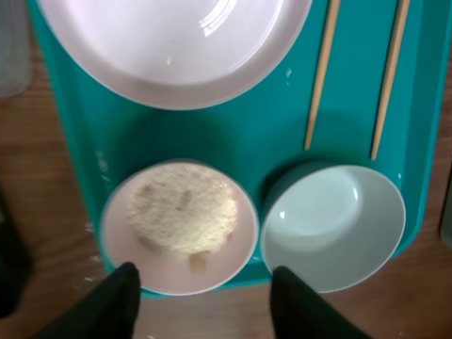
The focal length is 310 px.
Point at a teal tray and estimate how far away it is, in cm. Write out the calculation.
Position in the image: (244, 135)
Endpoints: (63, 127), (437, 127)
Apparent size = 437 - 63 = 374 px
Physical size: about 30.7 cm
Distance = focal length * physical size / apparent size = 310 * 30.7 / 374 = 25.4 cm
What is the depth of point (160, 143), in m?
0.260
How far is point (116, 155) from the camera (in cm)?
26.1
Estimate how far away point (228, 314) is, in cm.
33.7
